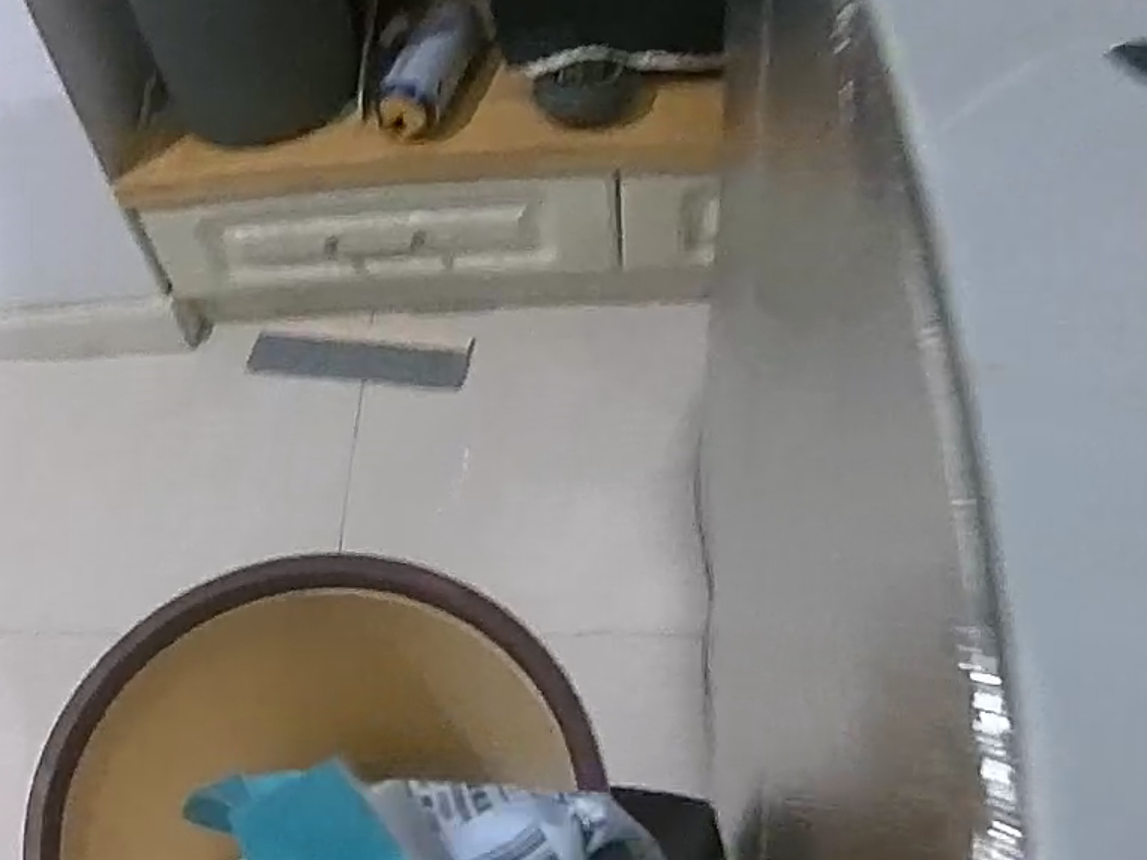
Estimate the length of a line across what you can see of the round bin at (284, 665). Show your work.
Actual size ≈ 23.0 cm
Edge pixels: (32, 787), (540, 645)
Size in the image = sqrt((540 - 32)^2 + (787 - 645)^2) = 527 px
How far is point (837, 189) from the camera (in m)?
0.333
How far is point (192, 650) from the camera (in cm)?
51.2
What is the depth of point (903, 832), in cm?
24.0
